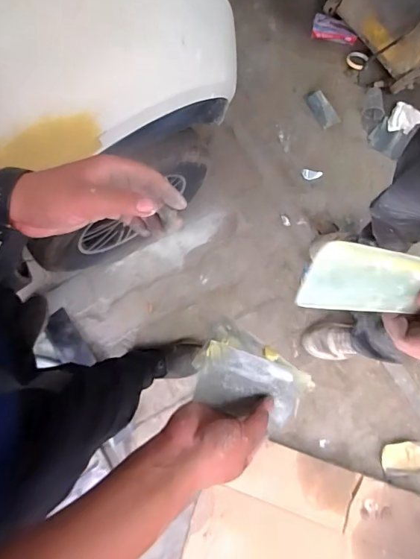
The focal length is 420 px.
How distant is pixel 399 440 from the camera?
1.40m

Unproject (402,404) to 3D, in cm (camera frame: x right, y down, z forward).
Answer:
(61.1, 36.9, 140.4)

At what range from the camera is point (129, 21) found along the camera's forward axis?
0.64 meters

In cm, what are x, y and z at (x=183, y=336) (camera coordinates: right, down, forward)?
(-8.5, 16.4, 144.0)

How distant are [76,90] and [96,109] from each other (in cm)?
5.2

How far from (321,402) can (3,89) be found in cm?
121.4

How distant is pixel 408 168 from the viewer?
0.75 m

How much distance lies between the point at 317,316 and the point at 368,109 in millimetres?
787

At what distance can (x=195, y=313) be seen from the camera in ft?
4.76

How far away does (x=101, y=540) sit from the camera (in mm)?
421

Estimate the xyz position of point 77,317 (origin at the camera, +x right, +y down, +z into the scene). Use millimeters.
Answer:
(-435, 104, 1441)

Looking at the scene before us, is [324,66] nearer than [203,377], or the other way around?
[203,377]

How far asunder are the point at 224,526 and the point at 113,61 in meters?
1.30

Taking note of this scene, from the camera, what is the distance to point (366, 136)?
143.8 cm

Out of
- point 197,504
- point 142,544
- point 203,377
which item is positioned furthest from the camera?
point 197,504

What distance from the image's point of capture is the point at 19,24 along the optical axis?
593mm

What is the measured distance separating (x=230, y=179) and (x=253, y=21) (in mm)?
689

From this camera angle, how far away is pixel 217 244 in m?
1.48

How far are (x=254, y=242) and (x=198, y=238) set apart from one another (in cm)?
20.2

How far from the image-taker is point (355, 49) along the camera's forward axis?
4.776ft

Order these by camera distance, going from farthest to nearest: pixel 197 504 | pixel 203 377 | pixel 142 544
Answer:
pixel 197 504
pixel 203 377
pixel 142 544

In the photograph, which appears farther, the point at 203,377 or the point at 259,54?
the point at 259,54

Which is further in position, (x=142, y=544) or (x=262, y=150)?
(x=262, y=150)
